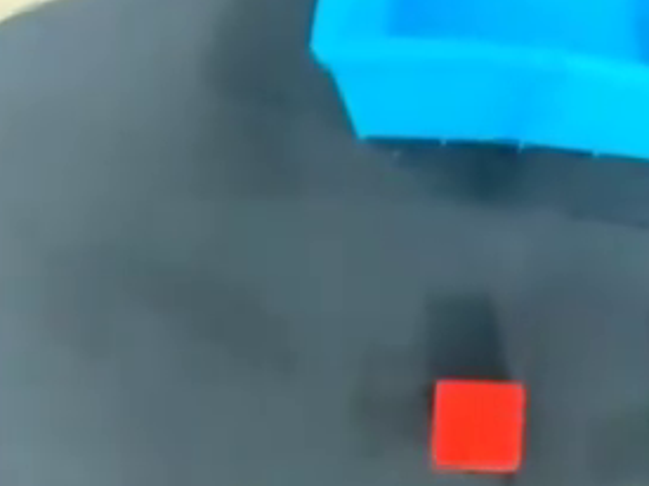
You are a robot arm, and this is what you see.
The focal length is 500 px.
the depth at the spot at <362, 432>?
Around 18.7 centimetres.
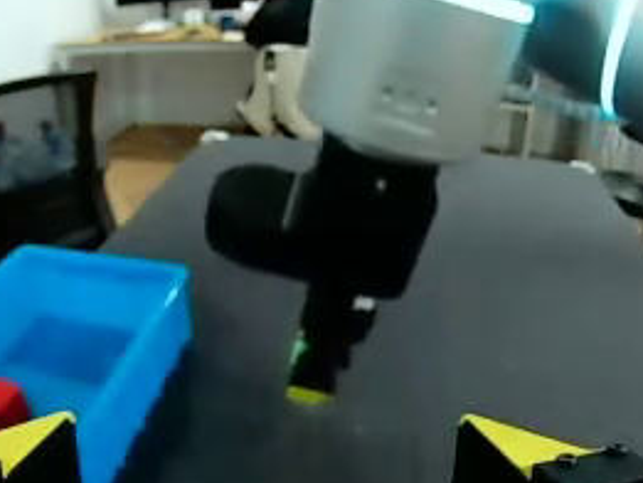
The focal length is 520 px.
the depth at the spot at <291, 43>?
Around 196.5 centimetres.
